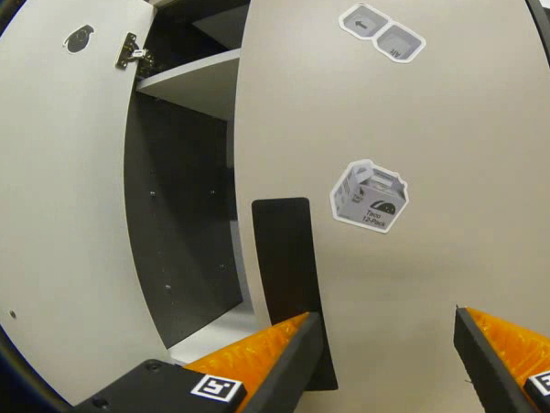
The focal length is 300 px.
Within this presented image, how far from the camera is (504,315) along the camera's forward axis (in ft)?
0.55

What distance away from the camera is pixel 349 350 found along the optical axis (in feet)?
0.71

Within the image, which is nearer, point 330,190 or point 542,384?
point 542,384

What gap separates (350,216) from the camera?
0.674 feet

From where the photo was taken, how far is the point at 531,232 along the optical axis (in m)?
0.16

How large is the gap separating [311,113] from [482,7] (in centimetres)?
19.3

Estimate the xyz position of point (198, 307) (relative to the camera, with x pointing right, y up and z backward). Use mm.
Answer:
(-154, -204, -501)

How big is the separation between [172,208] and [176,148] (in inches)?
4.23

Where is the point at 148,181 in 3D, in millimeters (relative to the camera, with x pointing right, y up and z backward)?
(-193, 36, -410)

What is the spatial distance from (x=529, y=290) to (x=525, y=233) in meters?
0.06

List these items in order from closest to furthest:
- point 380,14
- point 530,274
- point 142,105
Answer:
point 530,274
point 380,14
point 142,105

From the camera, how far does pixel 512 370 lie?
2.38 inches

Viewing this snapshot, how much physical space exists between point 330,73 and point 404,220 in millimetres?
139

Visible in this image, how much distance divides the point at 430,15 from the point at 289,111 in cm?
15.3

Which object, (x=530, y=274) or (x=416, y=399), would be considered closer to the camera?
(x=530, y=274)

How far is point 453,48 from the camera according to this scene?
0.542 feet

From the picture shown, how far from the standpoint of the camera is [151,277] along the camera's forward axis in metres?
0.40

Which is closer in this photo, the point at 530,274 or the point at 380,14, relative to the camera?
the point at 530,274

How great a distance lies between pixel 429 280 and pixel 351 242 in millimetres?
68

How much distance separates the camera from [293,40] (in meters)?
0.21

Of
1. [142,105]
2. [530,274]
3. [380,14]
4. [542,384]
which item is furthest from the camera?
[142,105]

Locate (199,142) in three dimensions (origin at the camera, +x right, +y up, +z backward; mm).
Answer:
(-146, 128, -526)

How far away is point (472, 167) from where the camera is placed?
0.17 metres
